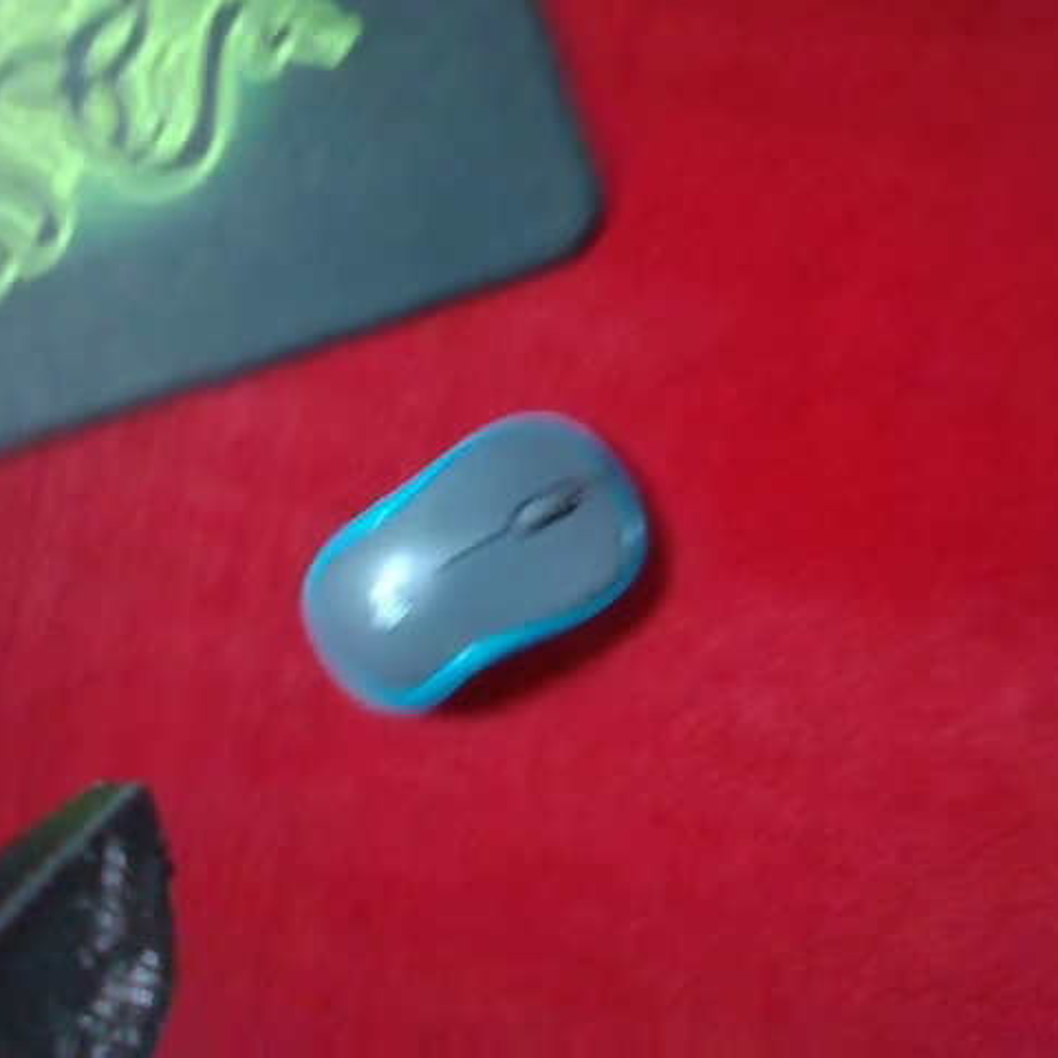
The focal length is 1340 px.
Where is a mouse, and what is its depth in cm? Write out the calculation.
Location: (514, 538)
Endpoints: (313, 649), (628, 472)
Size in the image = sqrt((628 - 313)^2 + (649 - 472)^2) = 361 px
Physical size: about 9.8 cm
Distance = focal length * physical size / size in the image = 1340 * 9.8 / 361 = 36.4 cm
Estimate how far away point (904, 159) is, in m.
0.373
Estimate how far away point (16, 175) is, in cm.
41.3
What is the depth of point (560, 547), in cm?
35.6
